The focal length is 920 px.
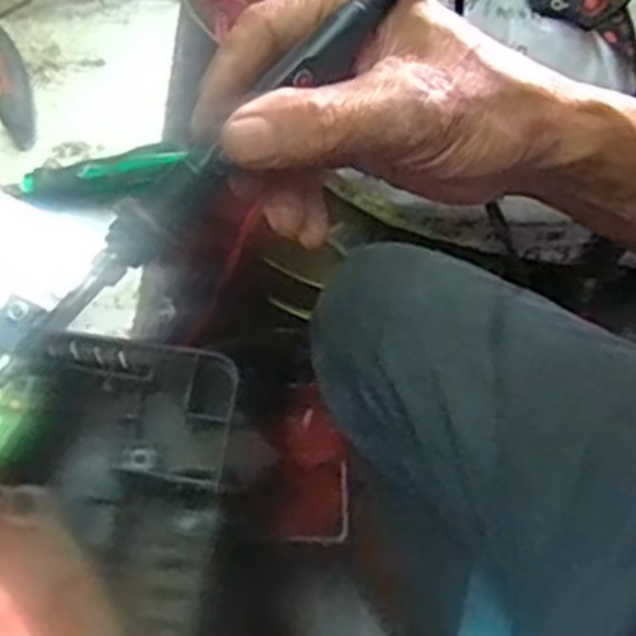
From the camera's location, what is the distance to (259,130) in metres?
0.30

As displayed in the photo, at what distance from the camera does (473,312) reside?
1.960ft

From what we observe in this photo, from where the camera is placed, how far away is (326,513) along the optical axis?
0.88 metres

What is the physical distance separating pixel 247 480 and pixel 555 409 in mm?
366

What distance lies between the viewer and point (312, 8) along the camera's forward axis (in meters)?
0.32

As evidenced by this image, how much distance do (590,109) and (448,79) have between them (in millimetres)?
61

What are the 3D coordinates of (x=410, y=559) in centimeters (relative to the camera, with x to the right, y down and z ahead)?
(7.8, 20.6, 87.4)

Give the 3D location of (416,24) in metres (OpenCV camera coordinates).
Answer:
(0.036, -0.105, 0.320)

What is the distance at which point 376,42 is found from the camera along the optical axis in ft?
1.06

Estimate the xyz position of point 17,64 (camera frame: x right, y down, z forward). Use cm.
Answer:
(-15.0, -12.6, 43.2)

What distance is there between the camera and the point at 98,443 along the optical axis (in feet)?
1.23

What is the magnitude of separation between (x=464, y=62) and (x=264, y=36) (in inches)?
2.82

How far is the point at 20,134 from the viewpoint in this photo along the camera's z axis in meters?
0.43

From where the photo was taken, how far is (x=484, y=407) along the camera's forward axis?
579 millimetres

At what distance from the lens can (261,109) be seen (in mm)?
304

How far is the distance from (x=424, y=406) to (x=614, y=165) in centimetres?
27.0

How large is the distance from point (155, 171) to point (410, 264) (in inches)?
10.04
